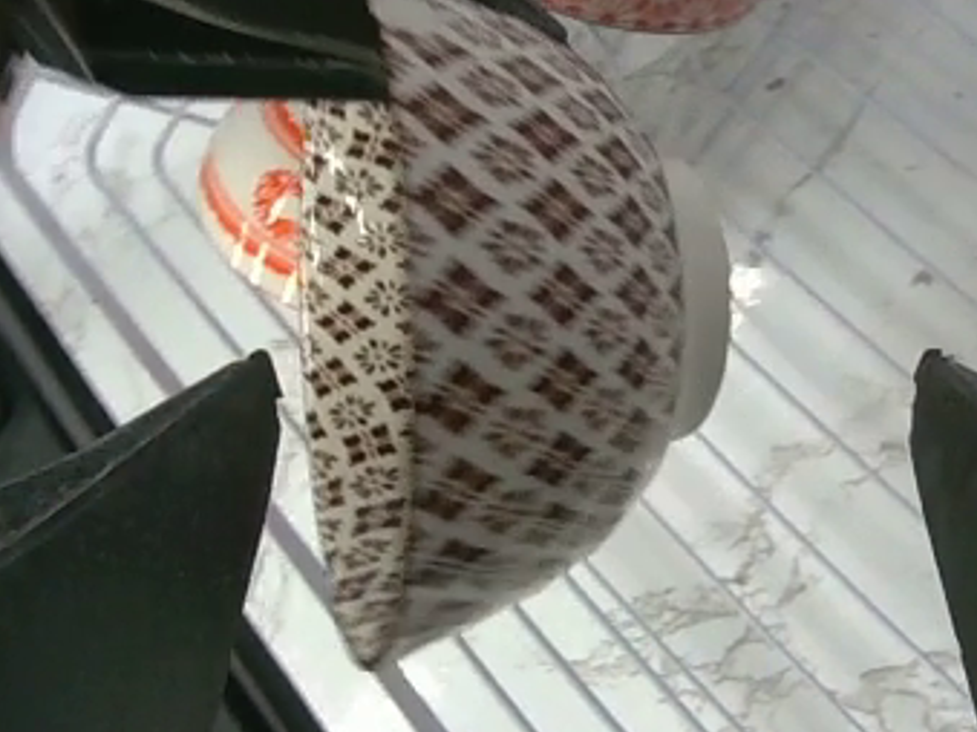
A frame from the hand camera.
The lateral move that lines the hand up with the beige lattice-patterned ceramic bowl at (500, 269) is 1 centimetre to the left.
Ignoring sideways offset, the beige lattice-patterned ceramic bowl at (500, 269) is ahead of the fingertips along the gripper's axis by 1 centimetre.
